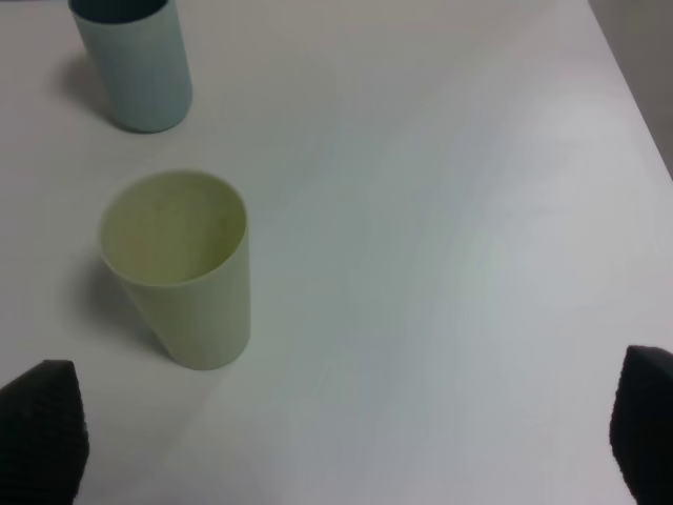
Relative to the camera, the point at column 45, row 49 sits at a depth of 56.9 centimeters.
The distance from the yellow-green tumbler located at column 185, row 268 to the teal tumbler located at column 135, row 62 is 16.1 centimeters.
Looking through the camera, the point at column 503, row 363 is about 41.4 centimeters away.
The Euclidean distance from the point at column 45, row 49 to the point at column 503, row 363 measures 46.8 centimeters.
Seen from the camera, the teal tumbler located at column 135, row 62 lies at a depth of 44.8 centimeters.
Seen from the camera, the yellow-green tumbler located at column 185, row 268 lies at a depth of 38.8 centimeters.
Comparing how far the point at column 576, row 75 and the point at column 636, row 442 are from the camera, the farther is the point at column 576, row 75.
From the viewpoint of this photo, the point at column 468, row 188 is 50.0 centimeters away.
